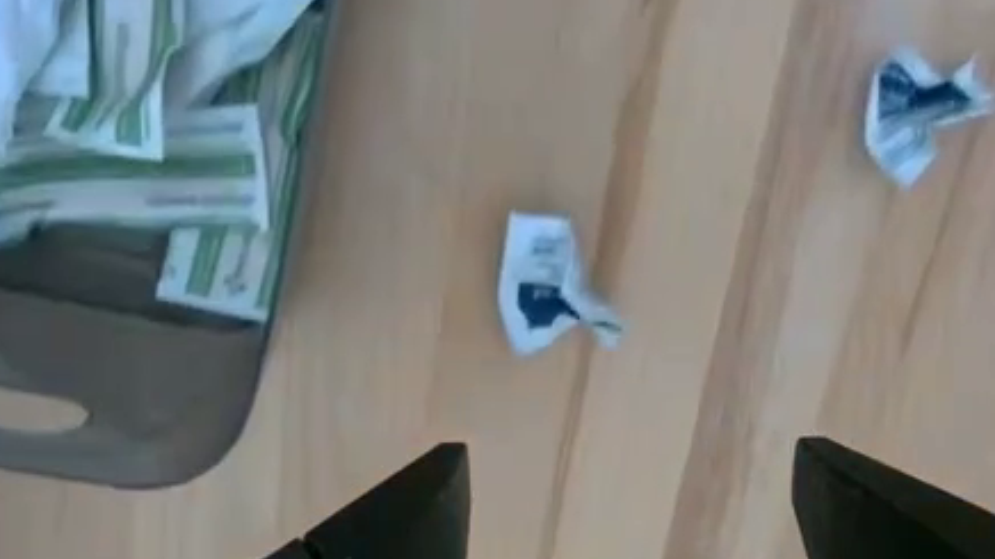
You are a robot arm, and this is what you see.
Are the gripper fingertips closer than 8 cm to the white printed paper packet located at (46, 183)? Write 1 for yes and 0 for no.
Answer:
0
What's the fingertip-to-target distance if the target is the small white packet located at (544, 297) in cm? Number only.
Answer:
13.0
Is the dark grey plastic bin located at (37, 318) left or right of the robot hand?
Answer:
left
how far is the dark grey plastic bin located at (37, 318) in front of gripper along the direction its pointing
Give it in cm. Number only.
Answer:
11.1
